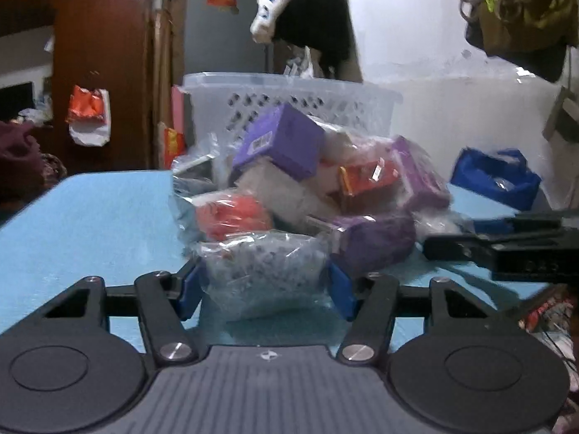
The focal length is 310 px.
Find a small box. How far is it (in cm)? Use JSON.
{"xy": [283, 136], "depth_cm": 19.7}
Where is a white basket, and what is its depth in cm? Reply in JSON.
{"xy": [227, 102], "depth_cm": 31.9}
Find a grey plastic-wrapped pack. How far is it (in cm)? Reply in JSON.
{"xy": [257, 274], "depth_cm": 12.5}
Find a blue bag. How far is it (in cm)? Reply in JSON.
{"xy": [506, 180], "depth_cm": 62.5}
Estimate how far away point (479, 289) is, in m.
0.158
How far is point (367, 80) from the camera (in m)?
1.262
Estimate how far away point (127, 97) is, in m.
2.144
